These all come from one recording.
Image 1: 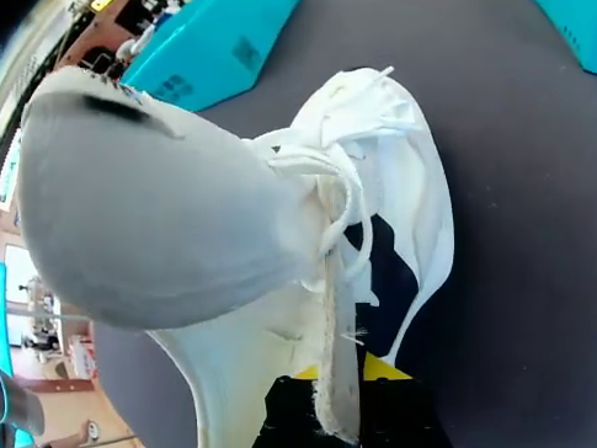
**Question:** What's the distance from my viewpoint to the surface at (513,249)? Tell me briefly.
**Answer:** Around 12.8 cm.

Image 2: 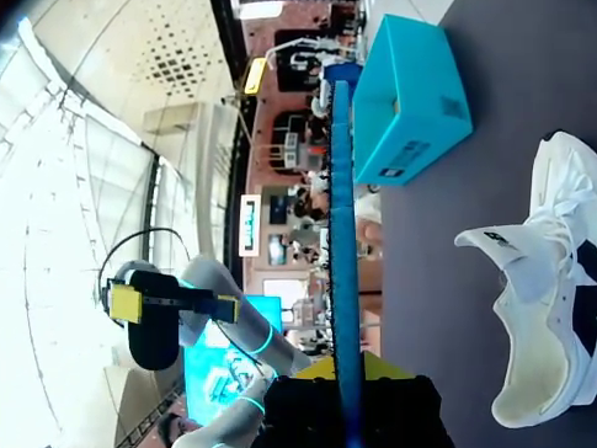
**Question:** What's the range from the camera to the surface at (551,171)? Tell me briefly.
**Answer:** 14.6 cm.

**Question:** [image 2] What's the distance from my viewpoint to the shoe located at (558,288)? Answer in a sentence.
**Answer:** The shoe located at (558,288) sits about 10.8 cm away.

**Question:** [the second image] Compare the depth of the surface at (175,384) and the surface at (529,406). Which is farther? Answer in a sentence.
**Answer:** The surface at (175,384), it's more distant.

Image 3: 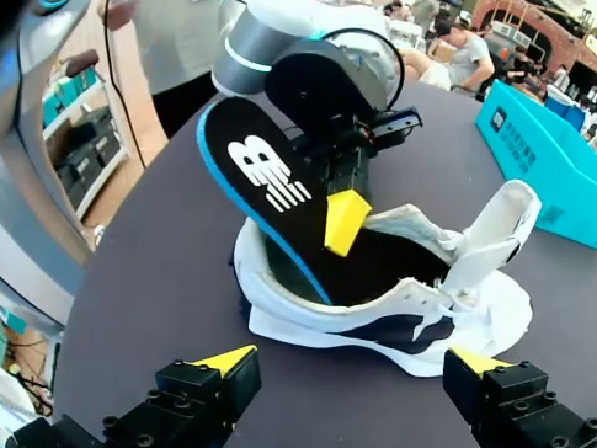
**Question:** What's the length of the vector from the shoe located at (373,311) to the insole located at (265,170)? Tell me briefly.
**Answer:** Roughly 10.4 cm.

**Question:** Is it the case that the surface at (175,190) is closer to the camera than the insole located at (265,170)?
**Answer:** No.

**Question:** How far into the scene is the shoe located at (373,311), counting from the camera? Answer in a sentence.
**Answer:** That's 14.5 cm.

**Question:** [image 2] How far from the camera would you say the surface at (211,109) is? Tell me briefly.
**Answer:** 593.2 cm.

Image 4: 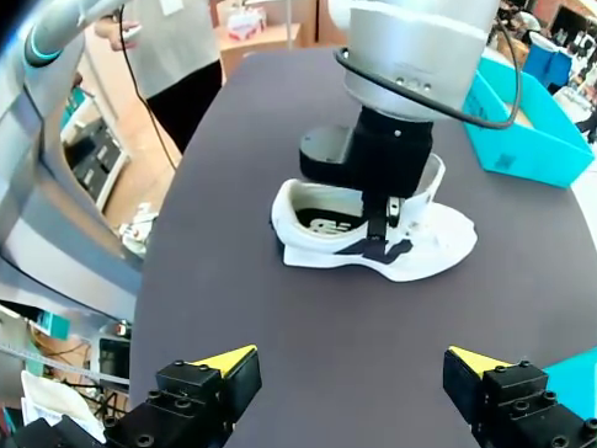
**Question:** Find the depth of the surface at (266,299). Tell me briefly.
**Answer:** Maybe 35.1 cm.

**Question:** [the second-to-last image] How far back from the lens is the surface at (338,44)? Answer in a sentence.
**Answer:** It's roughly 22.1 cm from the lens.

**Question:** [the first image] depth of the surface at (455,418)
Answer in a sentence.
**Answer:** I'd say 11.6 cm.

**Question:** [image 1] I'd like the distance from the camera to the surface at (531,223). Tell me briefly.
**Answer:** Around 12.5 cm.

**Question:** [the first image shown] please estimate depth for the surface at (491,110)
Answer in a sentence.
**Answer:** The camera is 15.8 cm from the surface at (491,110).

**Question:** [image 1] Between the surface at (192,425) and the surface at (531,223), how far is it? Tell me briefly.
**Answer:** Roughly 42.5 cm.

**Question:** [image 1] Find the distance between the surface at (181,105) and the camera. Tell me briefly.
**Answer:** About 36.8 cm from the camera.

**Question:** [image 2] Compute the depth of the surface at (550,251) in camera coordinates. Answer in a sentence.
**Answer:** It's roughly 11.8 cm from the lens.

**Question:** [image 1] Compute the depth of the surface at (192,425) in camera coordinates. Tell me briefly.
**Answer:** Depth: 24.7 cm.

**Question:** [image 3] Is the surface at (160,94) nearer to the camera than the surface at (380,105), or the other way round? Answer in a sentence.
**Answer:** The surface at (380,105) is the nearer one.

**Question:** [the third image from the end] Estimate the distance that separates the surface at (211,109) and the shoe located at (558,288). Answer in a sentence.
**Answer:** They're about 700.6 cm apart.

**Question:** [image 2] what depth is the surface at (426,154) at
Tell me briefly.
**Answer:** 47.4 cm or so.

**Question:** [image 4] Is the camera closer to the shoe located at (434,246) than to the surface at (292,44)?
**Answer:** Yes.

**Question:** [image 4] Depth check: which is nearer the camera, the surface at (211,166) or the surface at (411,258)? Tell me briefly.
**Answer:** The surface at (411,258), I think.

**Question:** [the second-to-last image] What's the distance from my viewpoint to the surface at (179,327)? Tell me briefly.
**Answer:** Maybe 22.6 cm.

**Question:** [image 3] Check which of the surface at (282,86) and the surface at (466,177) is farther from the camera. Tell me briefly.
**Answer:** Farther: the surface at (466,177)

